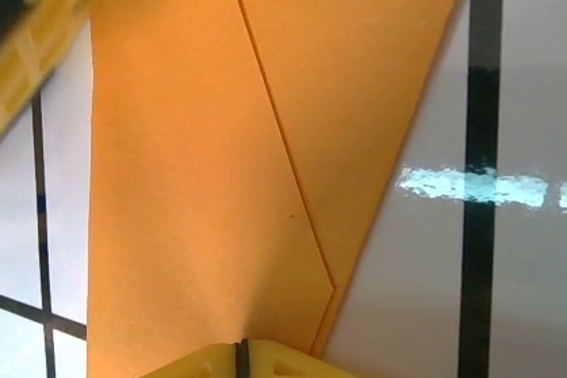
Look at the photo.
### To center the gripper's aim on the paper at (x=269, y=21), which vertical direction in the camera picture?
up

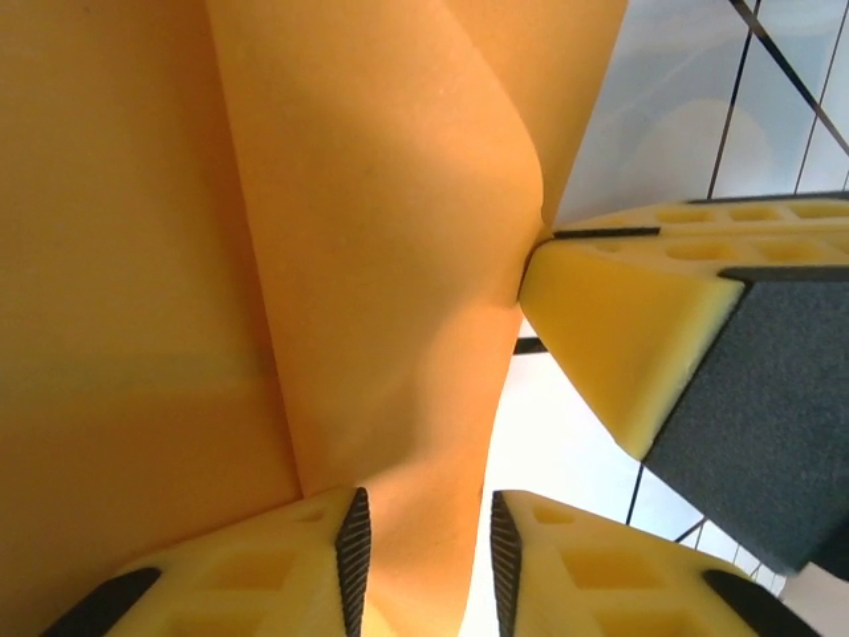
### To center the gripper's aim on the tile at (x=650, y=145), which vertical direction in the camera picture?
up

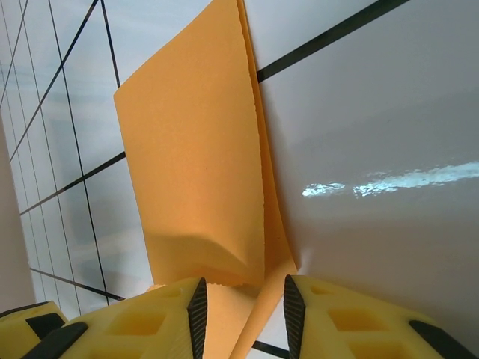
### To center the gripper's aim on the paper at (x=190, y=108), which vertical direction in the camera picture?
up

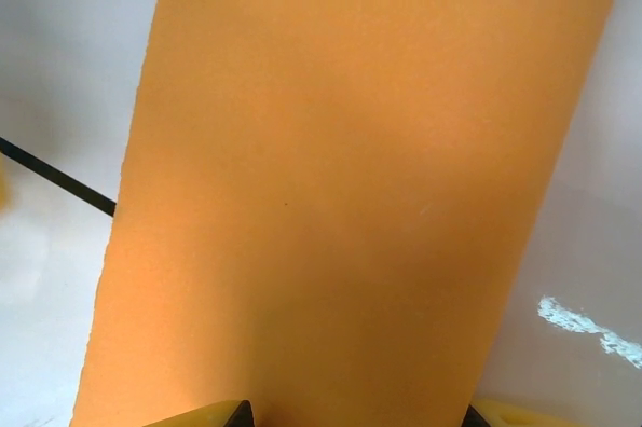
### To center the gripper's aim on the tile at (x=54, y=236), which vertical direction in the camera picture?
up

